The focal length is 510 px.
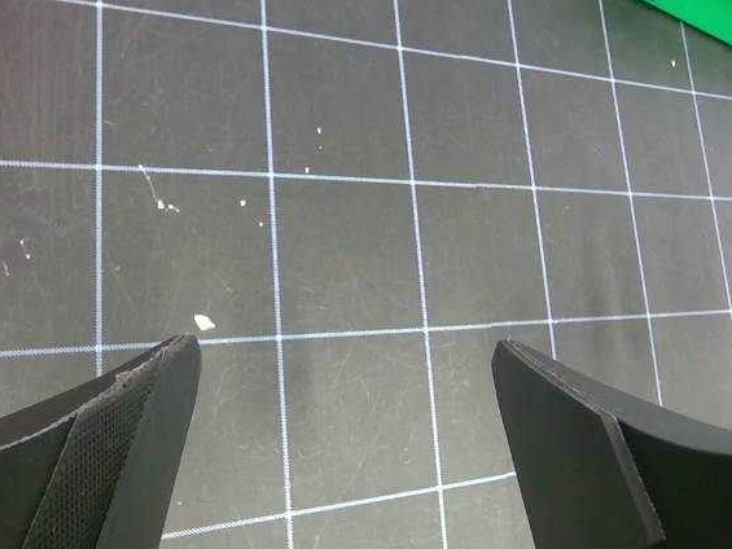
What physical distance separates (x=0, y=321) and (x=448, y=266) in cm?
28.2

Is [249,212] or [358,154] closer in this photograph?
[249,212]

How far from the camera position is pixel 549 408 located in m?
0.108

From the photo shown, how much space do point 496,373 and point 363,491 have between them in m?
0.210

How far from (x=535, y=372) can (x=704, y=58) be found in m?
0.560

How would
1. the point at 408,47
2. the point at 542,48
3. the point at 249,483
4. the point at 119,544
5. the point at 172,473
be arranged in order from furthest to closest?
the point at 542,48
the point at 408,47
the point at 249,483
the point at 172,473
the point at 119,544

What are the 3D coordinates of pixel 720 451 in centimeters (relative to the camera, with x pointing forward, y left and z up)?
(6.2, -4.4, -2.2)

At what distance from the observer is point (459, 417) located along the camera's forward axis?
1.166 feet

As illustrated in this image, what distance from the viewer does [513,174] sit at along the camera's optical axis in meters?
0.412

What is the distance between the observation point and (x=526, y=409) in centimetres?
12.3

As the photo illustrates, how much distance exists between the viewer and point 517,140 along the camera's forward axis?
0.419 metres

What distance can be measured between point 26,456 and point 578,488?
0.093 metres

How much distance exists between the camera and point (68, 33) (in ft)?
1.021

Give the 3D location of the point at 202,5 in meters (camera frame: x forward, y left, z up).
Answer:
(0.346, 0.111, 0.182)

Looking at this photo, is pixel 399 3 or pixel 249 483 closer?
pixel 249 483

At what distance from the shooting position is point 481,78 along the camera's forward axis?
0.418m

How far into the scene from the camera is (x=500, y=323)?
382 millimetres

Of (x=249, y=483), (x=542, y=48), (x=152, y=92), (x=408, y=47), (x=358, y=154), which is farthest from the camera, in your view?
(x=542, y=48)

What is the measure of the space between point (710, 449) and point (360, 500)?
0.289 meters

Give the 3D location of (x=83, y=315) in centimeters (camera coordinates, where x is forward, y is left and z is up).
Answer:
(28.5, 16.1, -2.3)

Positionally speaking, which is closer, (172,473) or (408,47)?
(172,473)

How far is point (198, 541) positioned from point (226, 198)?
0.207 meters

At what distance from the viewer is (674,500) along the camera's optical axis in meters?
0.067
